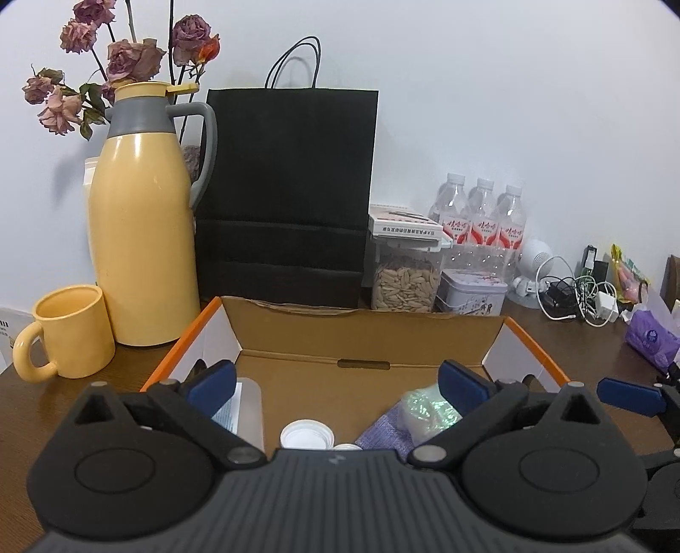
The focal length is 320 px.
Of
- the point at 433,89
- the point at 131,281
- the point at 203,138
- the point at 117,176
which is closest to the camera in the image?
the point at 117,176

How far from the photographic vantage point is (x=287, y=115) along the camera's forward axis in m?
0.395

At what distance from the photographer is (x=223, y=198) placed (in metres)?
0.431

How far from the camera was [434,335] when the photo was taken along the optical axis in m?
0.339

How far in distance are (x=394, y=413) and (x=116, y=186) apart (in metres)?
0.361

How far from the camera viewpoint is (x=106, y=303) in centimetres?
30.7

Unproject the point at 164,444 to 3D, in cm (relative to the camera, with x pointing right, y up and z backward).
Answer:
(-3.8, -3.5, -5.6)

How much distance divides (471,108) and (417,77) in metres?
0.115

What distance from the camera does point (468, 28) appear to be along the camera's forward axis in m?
0.425

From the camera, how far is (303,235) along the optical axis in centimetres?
44.8

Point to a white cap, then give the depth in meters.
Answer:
(307,434), 0.223 meters

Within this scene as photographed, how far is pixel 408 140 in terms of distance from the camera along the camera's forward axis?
512 mm

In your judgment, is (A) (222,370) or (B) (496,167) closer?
(A) (222,370)

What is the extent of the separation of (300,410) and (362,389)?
71 millimetres

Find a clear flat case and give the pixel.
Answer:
(245, 409)

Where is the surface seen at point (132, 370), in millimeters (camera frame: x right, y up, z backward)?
(-228, -96, -289)

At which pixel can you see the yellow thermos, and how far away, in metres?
[143, 229], 0.294 metres

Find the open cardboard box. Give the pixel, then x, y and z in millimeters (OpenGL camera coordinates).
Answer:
(370, 336), at (35, -57, -340)

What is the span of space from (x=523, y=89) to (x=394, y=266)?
468 mm

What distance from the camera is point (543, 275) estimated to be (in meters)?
0.548

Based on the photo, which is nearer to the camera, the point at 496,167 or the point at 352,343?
the point at 352,343
